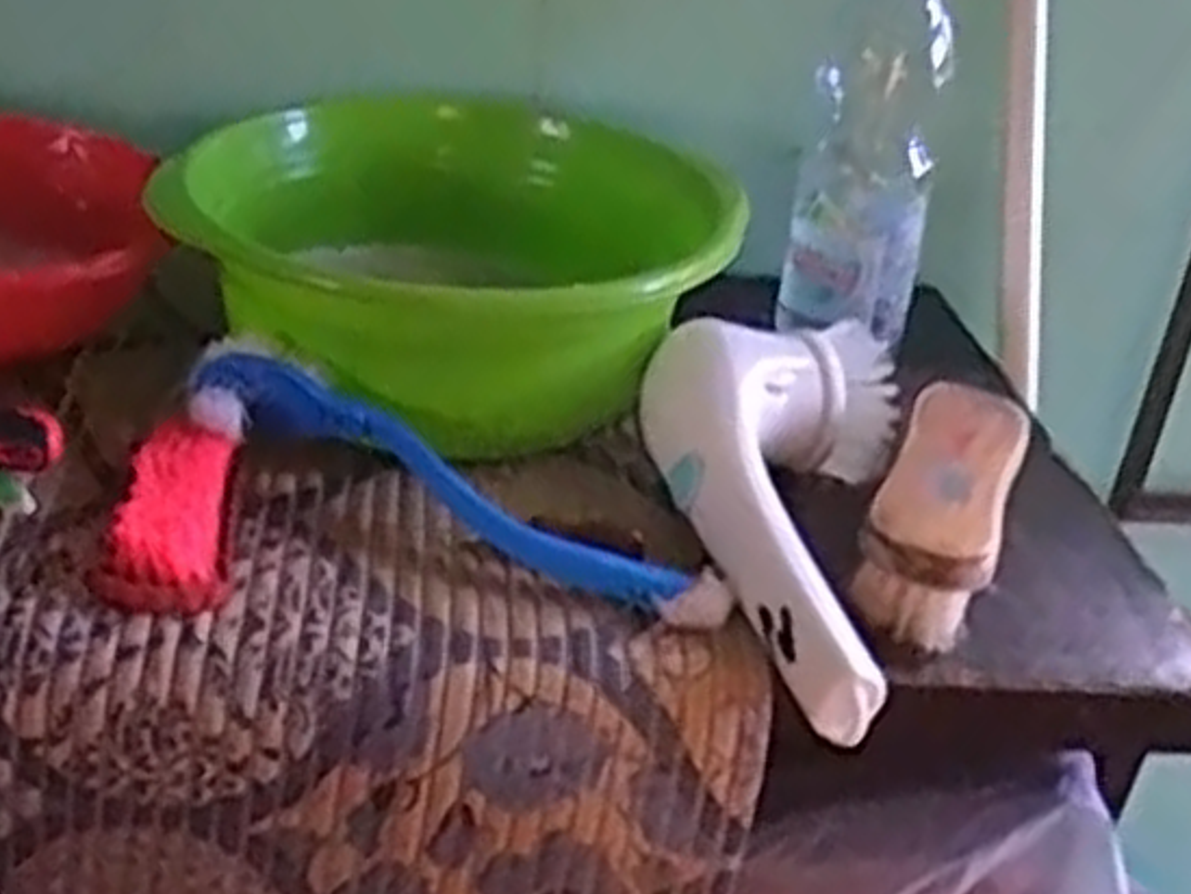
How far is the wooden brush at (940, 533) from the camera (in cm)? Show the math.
Edges: (982, 389), (898, 642)
Actual span across the line of sight ≈ 11.2 cm
Span in pixels = √((982 − 898)² + (642 − 389)²) = 267 px
Focal length ≈ 1530 px
Distance from the camera = focal length × actual span ÷ span in pixels = 1530 × 11.2 ÷ 267 = 64.2 cm
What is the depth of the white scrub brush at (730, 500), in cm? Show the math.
Edges: (849, 320), (841, 747)
Actual span across the line of sight ≈ 18.0 cm
Span in pixels = √((849 − 841)² + (747 − 320)²) = 427 px
Distance from the camera = focal length × actual span ÷ span in pixels = 1530 × 18.0 ÷ 427 = 64.5 cm
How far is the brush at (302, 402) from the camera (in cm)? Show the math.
Edges: (93, 579), (733, 602)
Actual span across the line of sight ≈ 26.5 cm
Span in pixels = √((733 − 93)² + (602 − 579)²) = 640 px
Distance from the camera = focal length × actual span ÷ span in pixels = 1530 × 26.5 ÷ 640 = 63.4 cm
